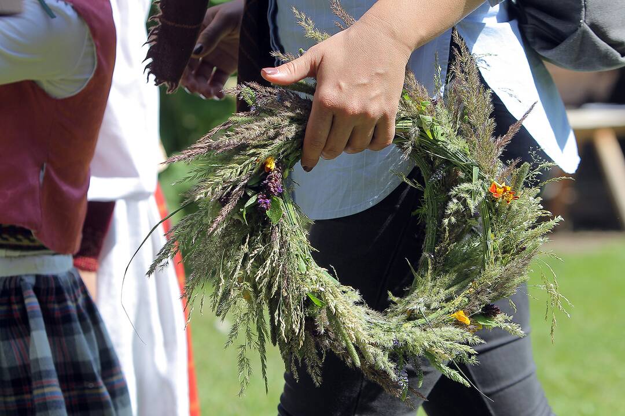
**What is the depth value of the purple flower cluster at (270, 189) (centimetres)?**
89.8

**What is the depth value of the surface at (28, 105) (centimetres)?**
120.0

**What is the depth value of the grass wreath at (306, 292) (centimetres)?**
89.7

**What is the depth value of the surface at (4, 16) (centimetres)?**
112.1

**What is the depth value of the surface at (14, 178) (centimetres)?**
118.5

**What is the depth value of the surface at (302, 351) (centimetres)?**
92.5

